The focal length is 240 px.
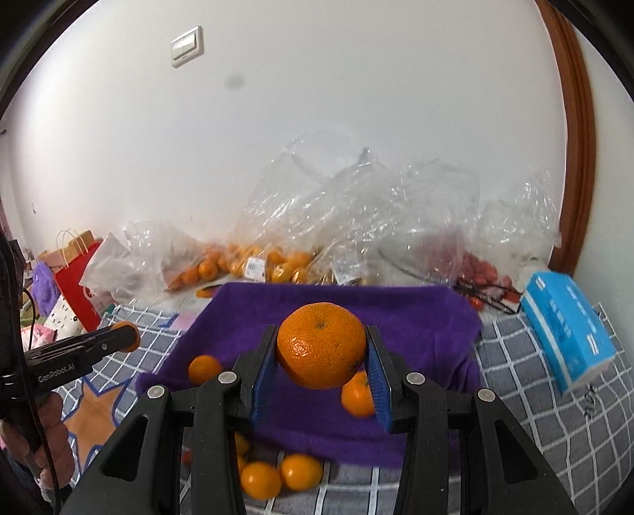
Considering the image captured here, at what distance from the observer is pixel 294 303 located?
33.8 centimetres

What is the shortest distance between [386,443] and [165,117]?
0.666m

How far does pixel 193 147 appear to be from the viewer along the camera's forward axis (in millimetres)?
420

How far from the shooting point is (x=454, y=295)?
272mm

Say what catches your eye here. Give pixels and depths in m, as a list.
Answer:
- mandarin (321, 345): 0.095 m

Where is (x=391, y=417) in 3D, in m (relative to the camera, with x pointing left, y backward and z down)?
(-0.022, -0.063, 0.046)

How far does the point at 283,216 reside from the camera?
395mm

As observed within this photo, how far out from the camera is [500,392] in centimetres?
18.0

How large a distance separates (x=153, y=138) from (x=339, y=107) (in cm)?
43.6

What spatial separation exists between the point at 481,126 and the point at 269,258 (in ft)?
1.454

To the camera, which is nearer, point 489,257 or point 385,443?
point 385,443

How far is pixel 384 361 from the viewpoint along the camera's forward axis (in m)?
0.085

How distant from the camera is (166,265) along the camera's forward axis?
1.241 feet

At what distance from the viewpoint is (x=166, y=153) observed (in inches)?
17.06

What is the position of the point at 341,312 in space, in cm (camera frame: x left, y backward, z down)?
(-0.9, -10.9, 1.9)

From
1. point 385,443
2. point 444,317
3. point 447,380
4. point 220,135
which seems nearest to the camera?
point 385,443

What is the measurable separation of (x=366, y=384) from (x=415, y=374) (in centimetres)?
13.2

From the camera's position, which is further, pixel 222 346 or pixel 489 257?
pixel 489 257
